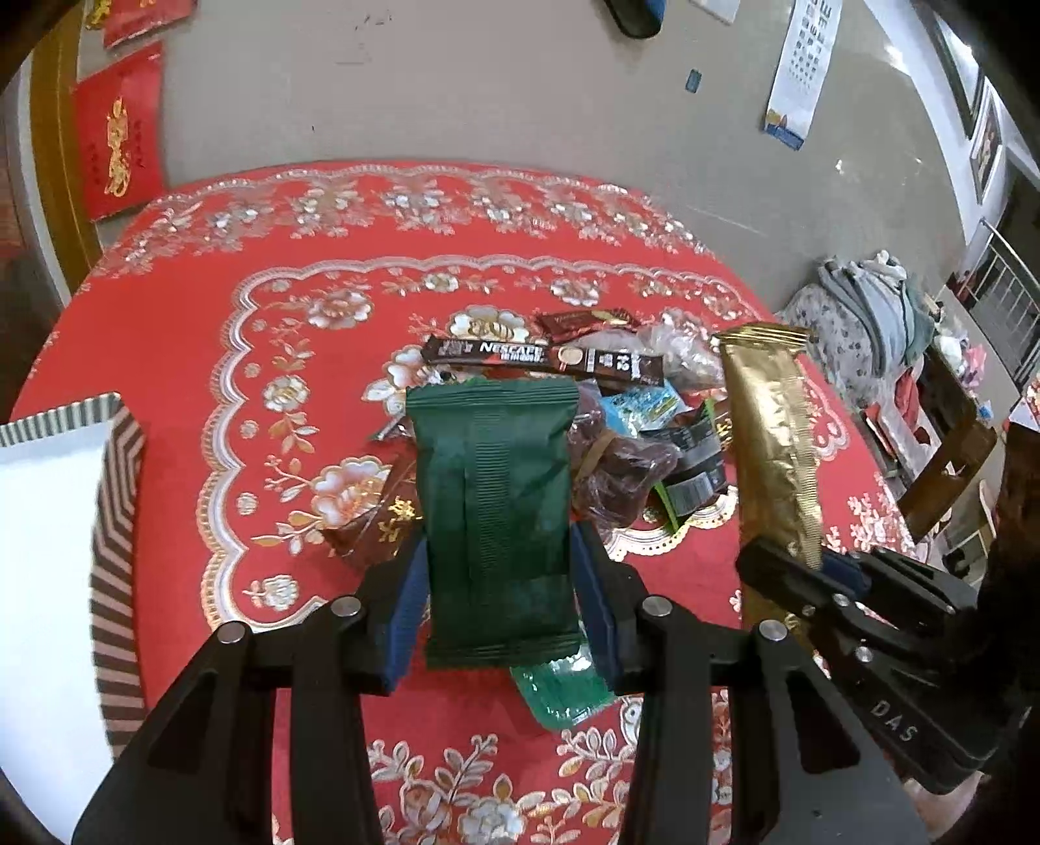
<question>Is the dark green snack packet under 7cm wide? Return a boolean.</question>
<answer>True</answer>
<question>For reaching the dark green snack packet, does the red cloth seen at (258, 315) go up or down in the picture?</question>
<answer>down</answer>
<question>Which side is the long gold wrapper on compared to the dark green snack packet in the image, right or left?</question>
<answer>right</answer>
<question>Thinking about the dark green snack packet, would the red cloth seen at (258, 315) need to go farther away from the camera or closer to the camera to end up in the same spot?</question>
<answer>closer</answer>
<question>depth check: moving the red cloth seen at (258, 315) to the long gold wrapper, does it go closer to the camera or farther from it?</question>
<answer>closer</answer>
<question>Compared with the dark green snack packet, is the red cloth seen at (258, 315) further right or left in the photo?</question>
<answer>left</answer>
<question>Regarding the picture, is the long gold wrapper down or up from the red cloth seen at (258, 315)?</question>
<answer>down</answer>
